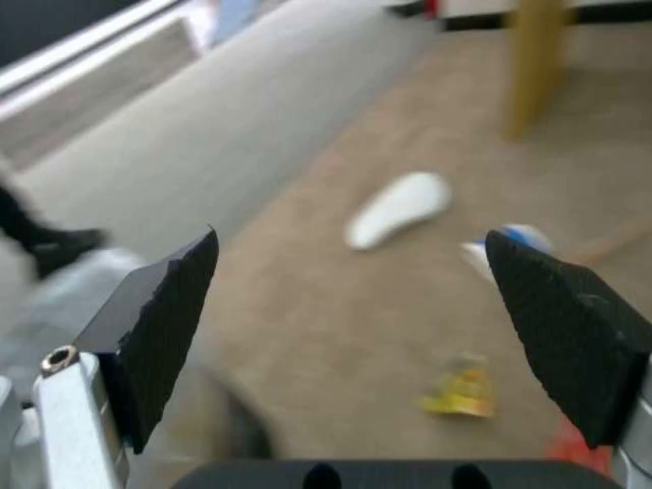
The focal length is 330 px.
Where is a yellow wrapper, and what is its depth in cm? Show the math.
Pixel: (458, 394)
Edge pixels: (457, 414), (462, 355)
Size in the image = sqrt((462 - 457)^2 + (414 - 355)^2) = 59 px
Real size ≈ 9.3 cm
Distance = focal length * real size / size in the image = 330 * 9.3 / 59 = 52.0 cm
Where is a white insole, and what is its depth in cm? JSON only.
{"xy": [401, 206], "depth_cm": 79.2}
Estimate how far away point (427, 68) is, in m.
1.34
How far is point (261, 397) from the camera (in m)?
0.64
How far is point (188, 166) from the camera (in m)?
1.45
